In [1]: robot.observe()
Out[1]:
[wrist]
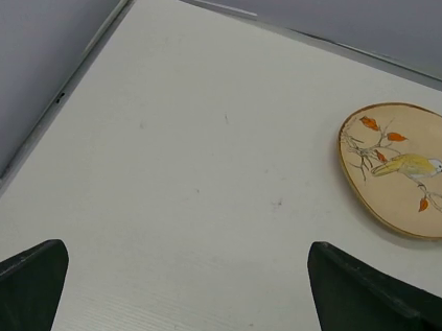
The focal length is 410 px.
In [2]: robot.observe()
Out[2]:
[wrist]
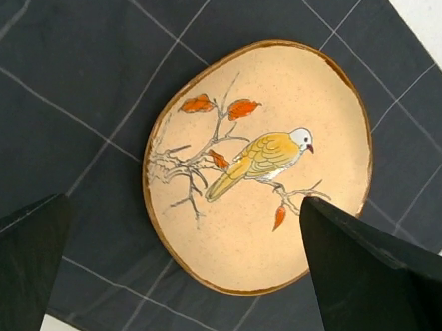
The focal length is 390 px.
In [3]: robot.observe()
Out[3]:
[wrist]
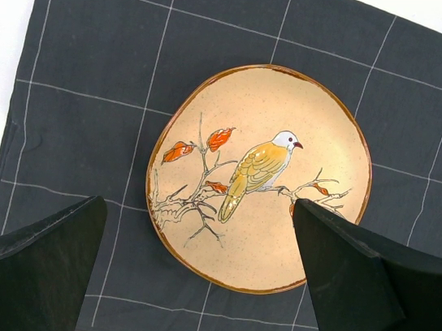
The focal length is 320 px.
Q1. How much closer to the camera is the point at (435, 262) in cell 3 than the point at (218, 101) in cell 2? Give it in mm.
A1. 217 mm

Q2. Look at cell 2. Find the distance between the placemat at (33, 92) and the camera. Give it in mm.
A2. 246 mm

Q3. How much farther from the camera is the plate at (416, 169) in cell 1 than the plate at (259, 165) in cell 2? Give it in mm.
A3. 205 mm

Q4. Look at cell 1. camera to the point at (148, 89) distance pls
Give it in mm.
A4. 534 mm

